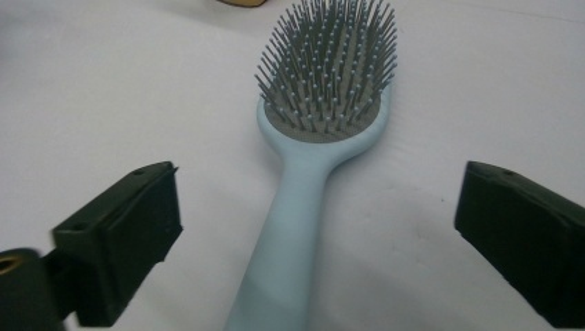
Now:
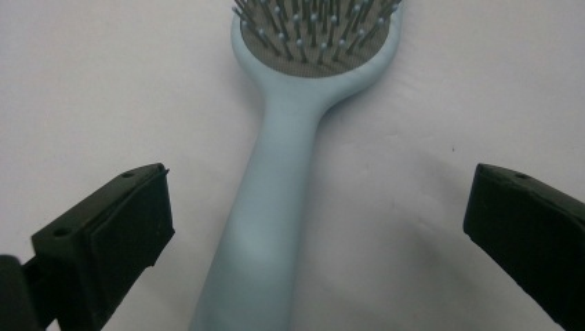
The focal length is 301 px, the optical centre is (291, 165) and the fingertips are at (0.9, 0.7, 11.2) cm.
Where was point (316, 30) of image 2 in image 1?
[323, 108]
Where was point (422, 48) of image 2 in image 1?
[410, 121]
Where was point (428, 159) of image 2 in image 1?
[421, 208]
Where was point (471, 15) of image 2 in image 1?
[448, 95]
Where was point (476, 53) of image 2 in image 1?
[455, 123]
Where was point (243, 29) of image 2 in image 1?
[267, 108]
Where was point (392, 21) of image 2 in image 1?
[382, 100]
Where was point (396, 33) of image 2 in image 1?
[386, 109]
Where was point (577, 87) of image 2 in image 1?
[543, 148]
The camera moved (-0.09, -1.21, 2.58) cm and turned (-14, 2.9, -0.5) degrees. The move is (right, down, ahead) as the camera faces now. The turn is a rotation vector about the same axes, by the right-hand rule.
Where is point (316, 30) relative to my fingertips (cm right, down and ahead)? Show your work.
Match in image 1: (323, 108)
Lens distortion: small
Corrected for the turn = (323, 108) rotated by (14, -2.9, 0.5) degrees = (310, 27)
Shift in x = 310 - 316 = -6 px, too small to triangulate
Estimated depth ≈ 11.3 cm
Right of the camera = (x - centre x) × depth / focal length = (316 - 291) × 11.3 / 301 = 0.9 cm
Down from the camera = (y - centre y) × depth / focal length = (30 - 165) × 11.3 / 301 = -5.1 cm
Offset = (right, down, depth) - fingertips = (0.9, -5.1, 11.3) - (0.9, 0.7, 11.2) = (0.0, -5.8, 0.1) cm
Between the fingers? no
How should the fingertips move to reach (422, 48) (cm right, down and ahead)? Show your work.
Match in image 1: (410, 121)
Lens distortion: small
Corrected for the turn = (410, 121) rotated by (14, -2.9, 0.5) degrees = (401, 44)
Shift in x = 401 - 422 = -21 px
Pixels from centre = 401 - 291 = 110 px
Depth = (focal length × move right - pixels from centre × move ahead) / shift = (301 × (-0.09) - 110 × 2.58) / (-21) = (-27.09 - 283.8) / (-21) = -310.89 / (-21) = 14.8 cm
Right of the camera = (x - centre x) × depth / focal length = (422 - 291) × 14.8 / 301 = 6.4 cm
Down from the camera = (y - centre y) × depth / focal length = (48 - 165) × 14.8 / 301 = -5.8 cm
Offset = (right, down, depth) - fingertips = (6.4, -5.8, 14.8) - (0.9, 0.7, 11.2) = (5.5, -6.5, 3.6) cm
Between the fingers? no
